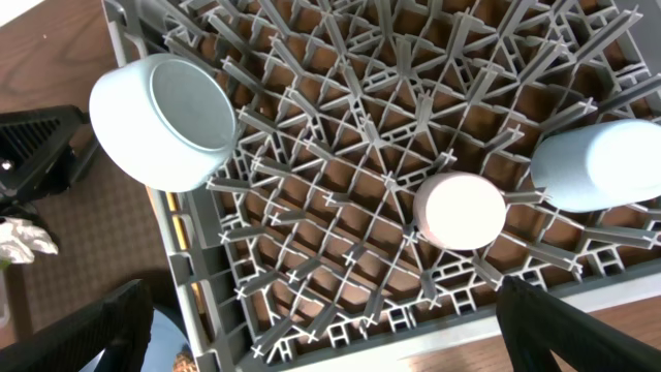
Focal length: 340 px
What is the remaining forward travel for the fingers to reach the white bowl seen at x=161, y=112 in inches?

6.7 inches

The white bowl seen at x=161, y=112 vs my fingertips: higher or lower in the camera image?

higher

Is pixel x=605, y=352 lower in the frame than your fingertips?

yes

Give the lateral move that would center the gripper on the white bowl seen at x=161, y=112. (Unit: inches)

4.8 inches to the left

